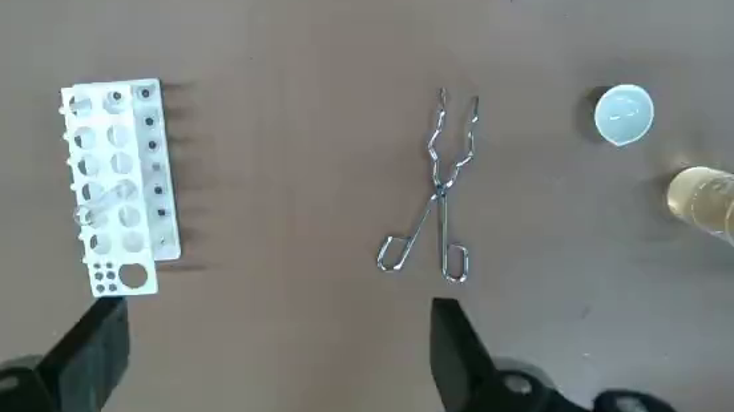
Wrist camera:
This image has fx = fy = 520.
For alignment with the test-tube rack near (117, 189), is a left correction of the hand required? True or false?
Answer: True
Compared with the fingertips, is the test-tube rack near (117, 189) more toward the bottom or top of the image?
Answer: Top
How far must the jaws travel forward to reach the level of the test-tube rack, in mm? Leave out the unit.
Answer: 360
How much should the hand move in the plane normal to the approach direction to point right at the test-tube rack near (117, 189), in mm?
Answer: 194 to the left and 48 down
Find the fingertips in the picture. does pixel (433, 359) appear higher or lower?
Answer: Lower
